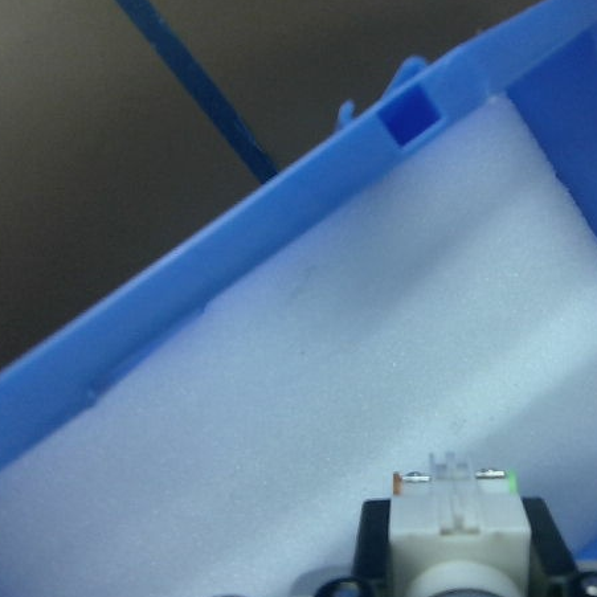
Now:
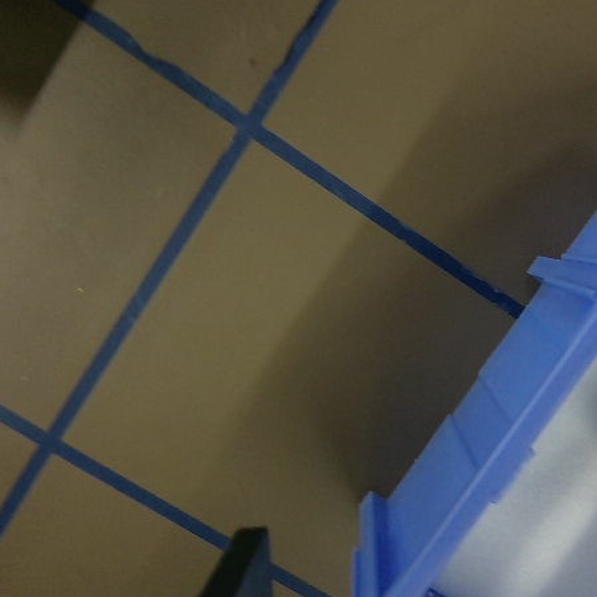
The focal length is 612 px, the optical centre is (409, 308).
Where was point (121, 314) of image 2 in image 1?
out of view
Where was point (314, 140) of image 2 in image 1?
out of view
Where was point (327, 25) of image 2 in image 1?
out of view
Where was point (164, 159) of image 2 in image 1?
out of view
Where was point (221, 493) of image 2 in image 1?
out of view
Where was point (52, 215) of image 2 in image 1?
out of view
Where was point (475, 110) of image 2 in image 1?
out of view
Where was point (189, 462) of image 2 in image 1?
out of view
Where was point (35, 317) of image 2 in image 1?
out of view
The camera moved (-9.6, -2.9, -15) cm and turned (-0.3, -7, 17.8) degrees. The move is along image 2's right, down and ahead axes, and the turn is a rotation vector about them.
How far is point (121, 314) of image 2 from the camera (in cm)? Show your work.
In image 1: out of view, so can't triangulate
Depth ≈ 38.6 cm
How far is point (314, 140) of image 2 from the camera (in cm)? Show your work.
In image 1: out of view, so can't triangulate
Depth ≈ 37.8 cm
